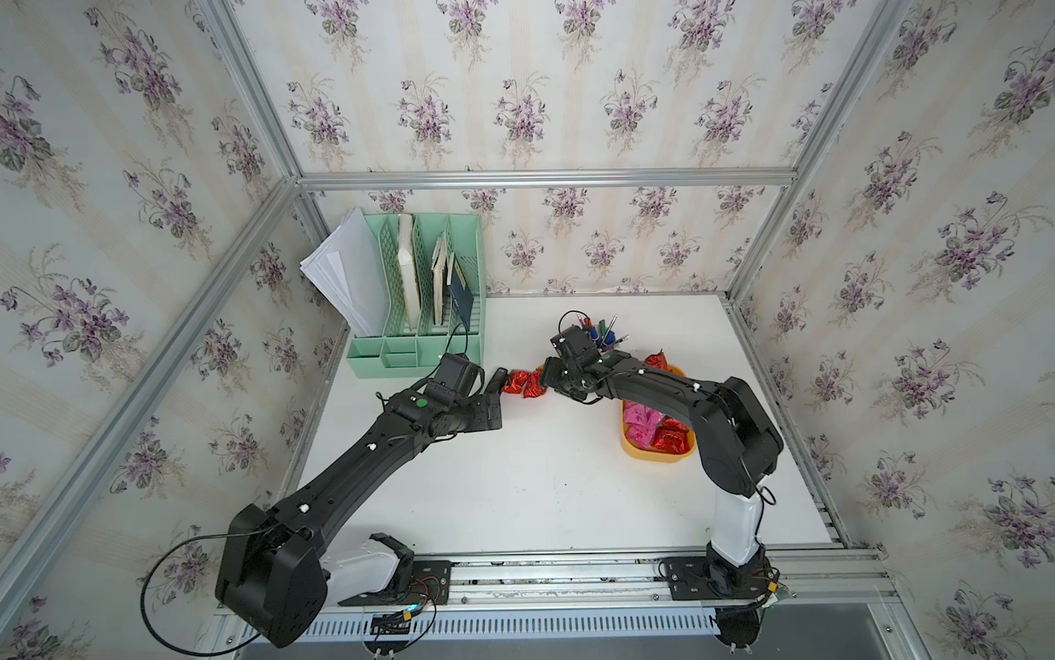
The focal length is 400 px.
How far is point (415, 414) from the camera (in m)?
0.556
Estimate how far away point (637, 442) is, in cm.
92.1
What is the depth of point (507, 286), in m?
1.252
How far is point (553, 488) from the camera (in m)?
0.861
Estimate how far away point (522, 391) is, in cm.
99.0
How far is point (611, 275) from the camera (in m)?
1.240
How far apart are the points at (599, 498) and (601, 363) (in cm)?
33.2
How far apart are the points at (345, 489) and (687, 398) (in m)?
0.443
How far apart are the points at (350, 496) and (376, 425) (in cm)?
10.1
